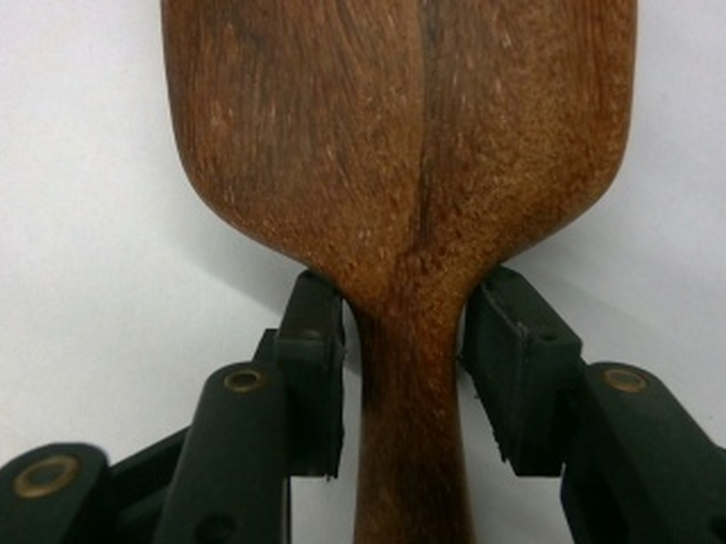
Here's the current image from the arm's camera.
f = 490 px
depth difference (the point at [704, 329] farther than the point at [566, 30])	4.6 cm.
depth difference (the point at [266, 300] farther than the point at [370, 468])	4.0 cm.
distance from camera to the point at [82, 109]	11.8 cm.
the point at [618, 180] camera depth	11.5 cm.
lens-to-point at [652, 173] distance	11.5 cm.
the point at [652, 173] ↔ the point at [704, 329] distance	3.8 cm.
